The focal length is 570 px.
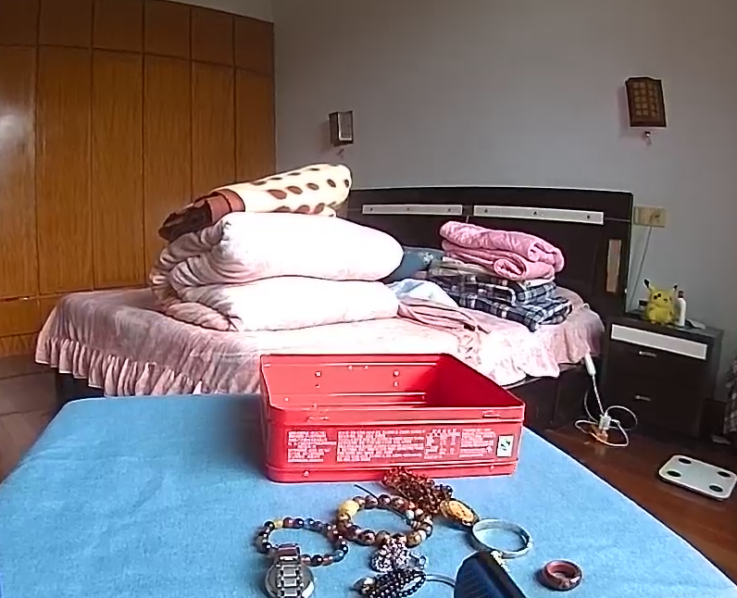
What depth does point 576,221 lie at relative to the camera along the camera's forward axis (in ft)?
9.23

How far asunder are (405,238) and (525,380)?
1.72 meters

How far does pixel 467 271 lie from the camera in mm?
2272

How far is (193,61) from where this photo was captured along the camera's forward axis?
3888 millimetres

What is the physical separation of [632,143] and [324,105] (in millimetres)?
2292

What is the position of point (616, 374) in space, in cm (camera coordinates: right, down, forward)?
(111.3, 28.2, 234.3)

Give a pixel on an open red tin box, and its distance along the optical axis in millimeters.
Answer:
[389, 414], 499 millimeters

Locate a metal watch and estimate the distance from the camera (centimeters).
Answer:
[289,581], 31.6 centimeters

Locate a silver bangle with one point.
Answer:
(499, 539)

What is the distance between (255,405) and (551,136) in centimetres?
270.7

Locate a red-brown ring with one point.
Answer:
(563, 578)

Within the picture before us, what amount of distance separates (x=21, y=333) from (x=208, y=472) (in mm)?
3349

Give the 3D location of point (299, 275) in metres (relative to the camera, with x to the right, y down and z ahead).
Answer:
(-0.193, -0.067, 1.601)

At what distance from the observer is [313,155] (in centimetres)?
418.6

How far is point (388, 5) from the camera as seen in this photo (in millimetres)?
3573

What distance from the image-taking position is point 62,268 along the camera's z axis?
10.907 feet

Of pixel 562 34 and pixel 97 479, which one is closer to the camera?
pixel 97 479

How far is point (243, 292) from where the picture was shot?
1.49m

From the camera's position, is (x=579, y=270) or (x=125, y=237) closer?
(x=579, y=270)

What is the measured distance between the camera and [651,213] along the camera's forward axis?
257.1 cm

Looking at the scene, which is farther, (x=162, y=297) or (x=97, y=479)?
(x=162, y=297)
